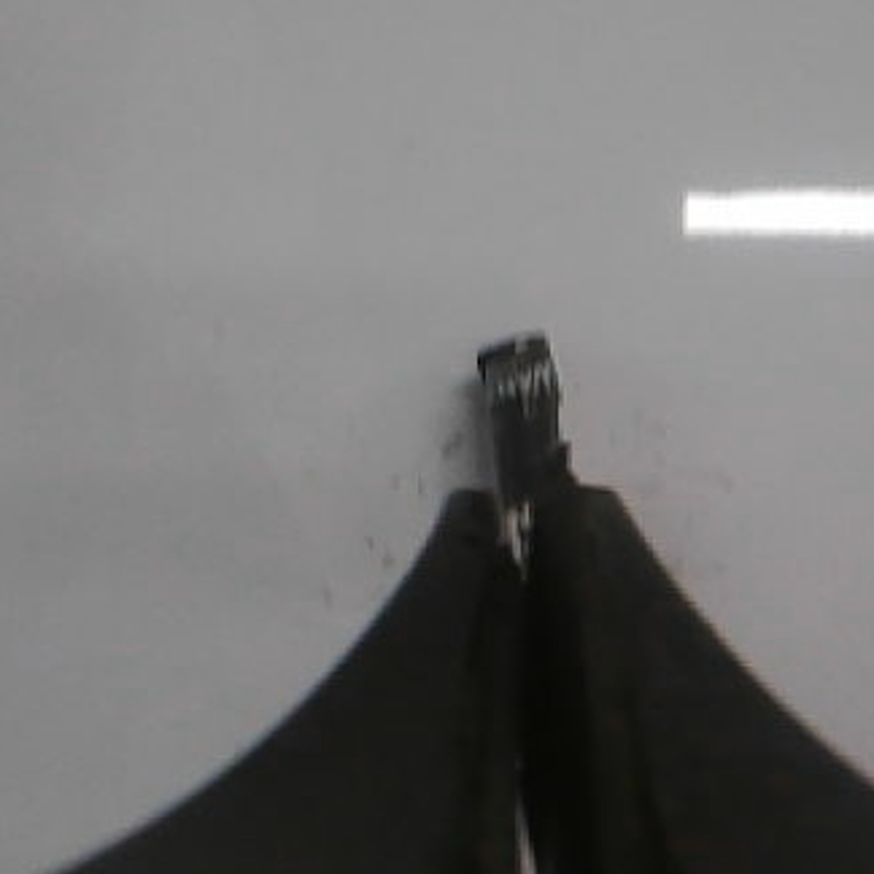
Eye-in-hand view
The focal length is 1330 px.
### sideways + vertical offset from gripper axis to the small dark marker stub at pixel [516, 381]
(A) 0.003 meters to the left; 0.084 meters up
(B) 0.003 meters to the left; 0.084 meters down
B

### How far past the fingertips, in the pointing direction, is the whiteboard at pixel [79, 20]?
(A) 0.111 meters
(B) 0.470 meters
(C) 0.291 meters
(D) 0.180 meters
C

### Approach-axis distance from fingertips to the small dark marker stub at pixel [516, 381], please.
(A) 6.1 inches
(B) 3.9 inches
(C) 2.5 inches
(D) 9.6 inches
D

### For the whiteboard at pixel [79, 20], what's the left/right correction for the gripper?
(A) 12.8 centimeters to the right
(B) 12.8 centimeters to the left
B

